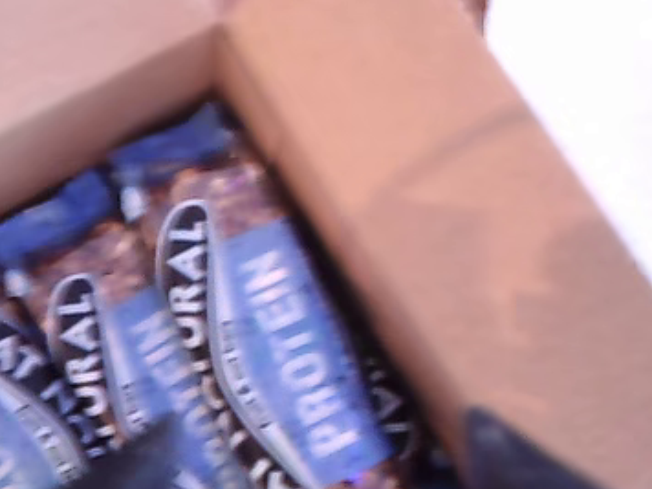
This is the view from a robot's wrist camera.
(1) Give the depth of point (228, 50) relative to the camera. A rough figure will do. Use a full sentence.
Solution: The camera sees point (228, 50) at a depth of 203 mm.
(2) What depth would a depth sensor at the camera report for point (367, 239)? A rough figure will do. Use a full sentence.
Solution: Looking through the camera, point (367, 239) is about 191 mm away.
(3) is point (6, 130) closer than 400 mm to the camera
(yes/no)
Solution: yes
(4) camera to point (226, 407) distance pls
A rough figure will do. Use a full sentence.
Solution: Relative to the camera, point (226, 407) sits at a depth of 209 mm.
(5) Measure how far point (72, 68) and point (226, 407) are from each other. A rough figure will do. Use a full sentence.
Solution: Point (226, 407) lies at a distance from point (72, 68) of about 90 mm.
(6) Estimate how far from the lens point (72, 68) is. A rough figure will do. Use a full sentence.
Solution: Point (72, 68) has a depth from the camera of 185 mm.
(7) Is point (174, 383) or is point (477, 180) the farther one from the camera? Use a full sentence.
Solution: Ranking point (174, 383) and point (477, 180) by depth, the farther comes out as point (174, 383).
(8) If you measured straight from point (477, 180) to point (174, 383) with a ruler, what would you get? A rough figure will do. Use a full sentence.
Solution: The straight-line distance between point (477, 180) and point (174, 383) is 102 mm.
